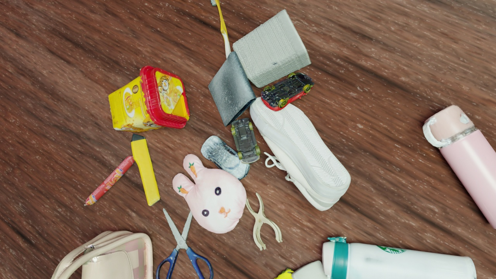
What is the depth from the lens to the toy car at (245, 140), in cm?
66.8
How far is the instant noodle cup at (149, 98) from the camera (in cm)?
69.8
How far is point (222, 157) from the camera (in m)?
0.669
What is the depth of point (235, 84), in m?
0.657
